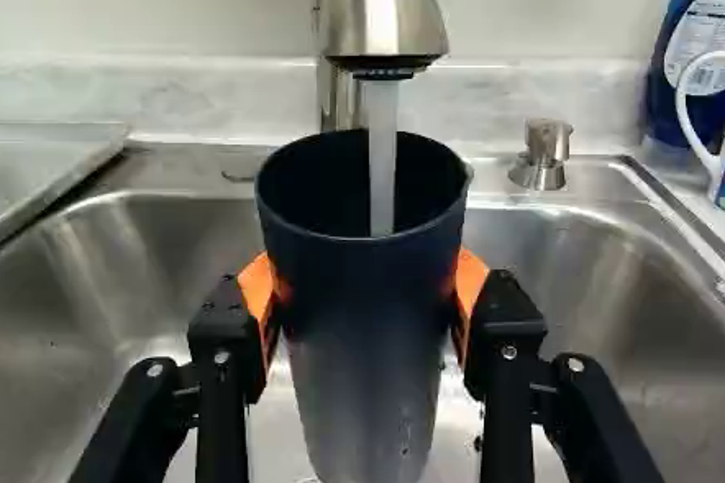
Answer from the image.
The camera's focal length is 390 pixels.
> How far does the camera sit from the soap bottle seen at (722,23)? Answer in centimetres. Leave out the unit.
33.3
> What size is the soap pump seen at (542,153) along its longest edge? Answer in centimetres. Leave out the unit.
6.8
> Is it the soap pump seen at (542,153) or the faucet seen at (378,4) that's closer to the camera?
faucet
